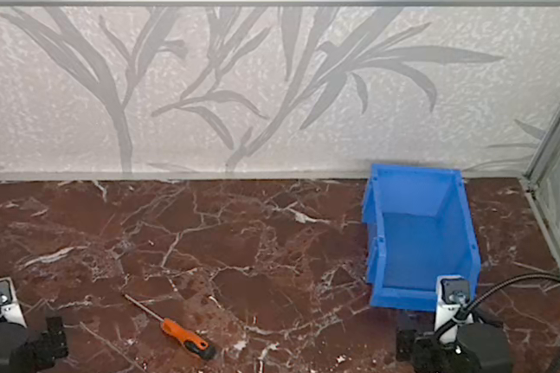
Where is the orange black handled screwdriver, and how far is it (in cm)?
(189, 340), 98.1 cm
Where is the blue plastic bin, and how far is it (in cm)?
(418, 230), 114.8 cm
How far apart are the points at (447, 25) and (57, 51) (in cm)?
64.3
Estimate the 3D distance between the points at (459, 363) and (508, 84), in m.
0.613
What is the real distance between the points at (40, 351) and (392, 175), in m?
0.656
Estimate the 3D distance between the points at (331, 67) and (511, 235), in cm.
44.7
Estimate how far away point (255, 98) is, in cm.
114.4
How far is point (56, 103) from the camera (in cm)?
115.0
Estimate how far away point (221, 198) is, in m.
1.207
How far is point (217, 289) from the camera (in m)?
1.072
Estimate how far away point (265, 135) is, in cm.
121.2
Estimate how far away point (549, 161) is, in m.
1.217
